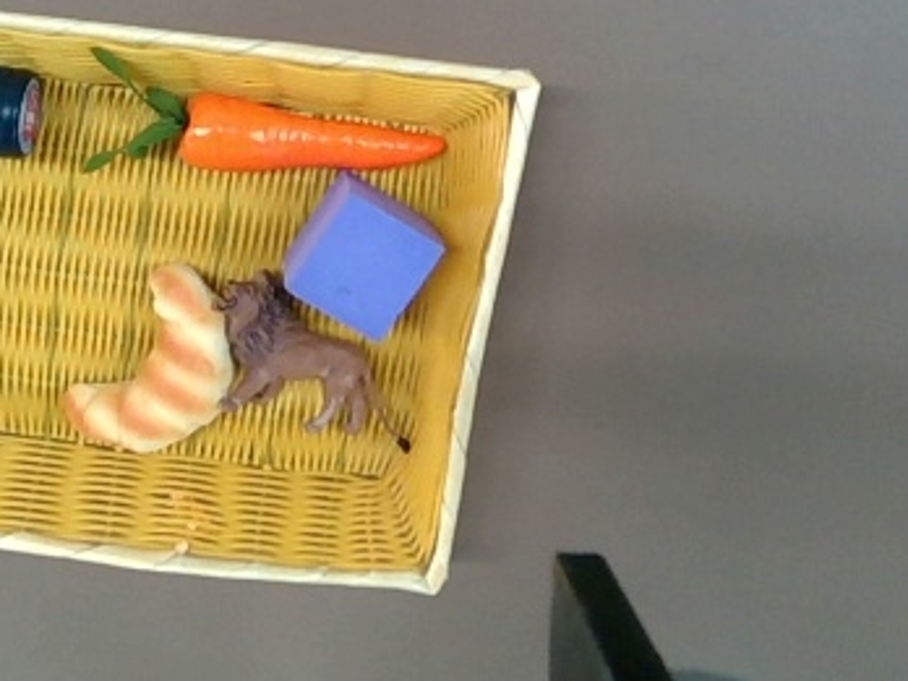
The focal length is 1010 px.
<question>Looking at the picture, what's the actual width of the purple block? Roughly is fine. Use a full sentence.</question>
<answer>The purple block is approximately 7 centimetres in width.</answer>
<question>what's the real distance the toy carrot located at 225,131 to the brown animal toy located at 277,348
Roughly is fine. Use a full sentence.</question>
<answer>Measured point to point, the toy carrot located at 225,131 and the brown animal toy located at 277,348 are 13 centimetres apart.</answer>
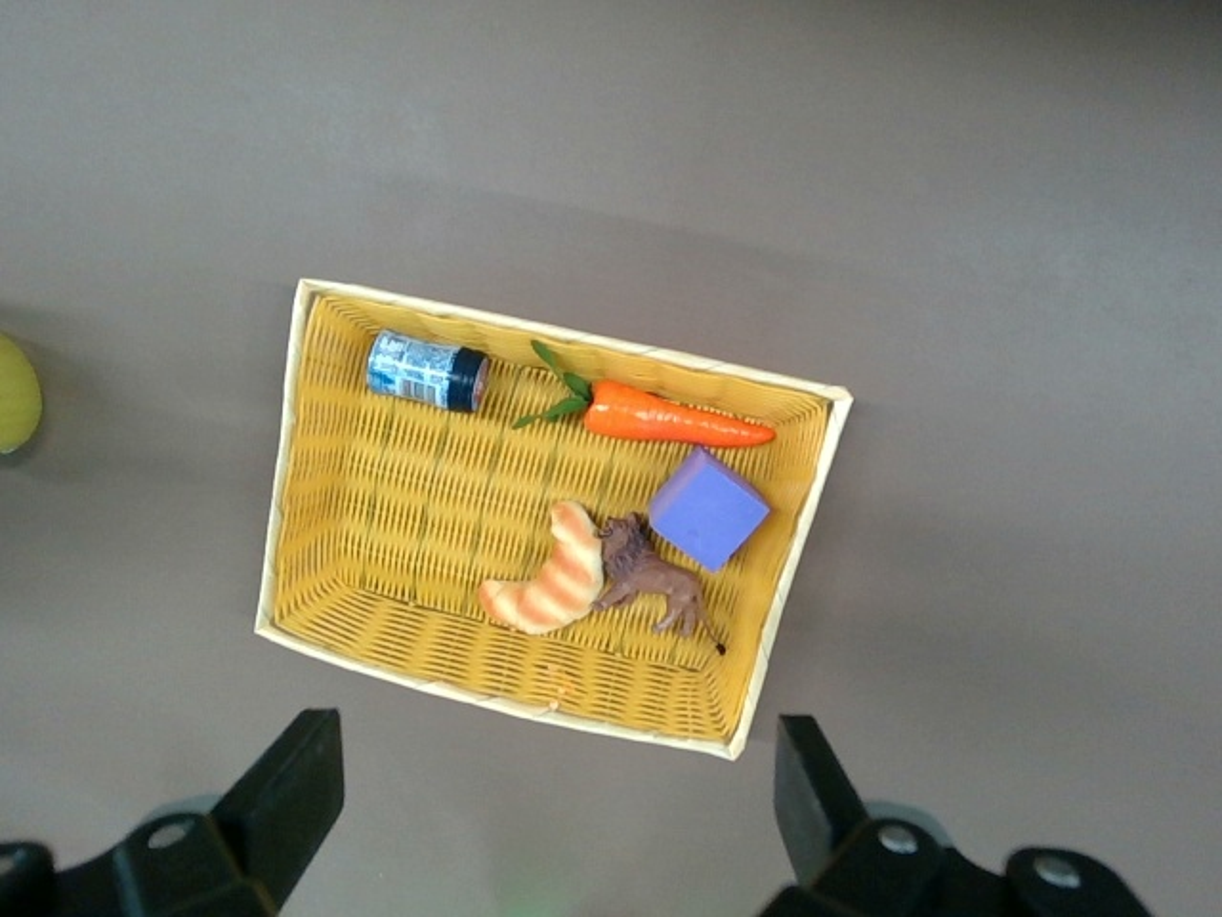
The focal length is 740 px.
<question>Looking at the picture, what's the actual width of the yellow basket? Roughly is fine. Use a full sentence.</question>
<answer>The yellow basket is approximately 38 centimetres in width.</answer>
<question>what's the real distance the purple block located at 707,511 to the yellow basket located at 405,501
Roughly is fine. Use a full sentence.</question>
<answer>Measured point to point, the purple block located at 707,511 and the yellow basket located at 405,501 are 25 centimetres apart.</answer>
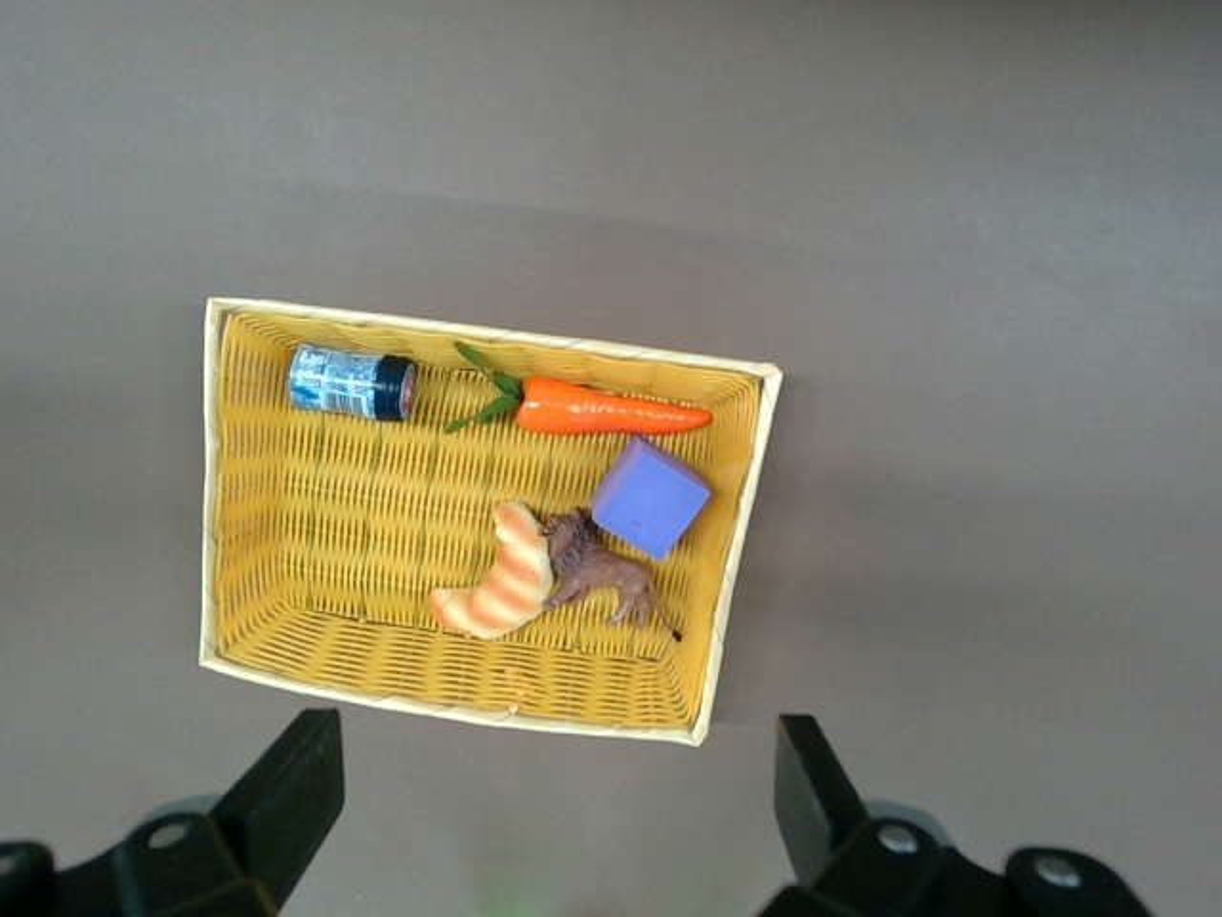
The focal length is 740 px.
<question>what's the real distance the toy carrot located at 548,405 to the yellow basket located at 340,516
Roughly is fine. Use a full sentence.</question>
<answer>Measured point to point, the toy carrot located at 548,405 and the yellow basket located at 340,516 are 20 centimetres apart.</answer>
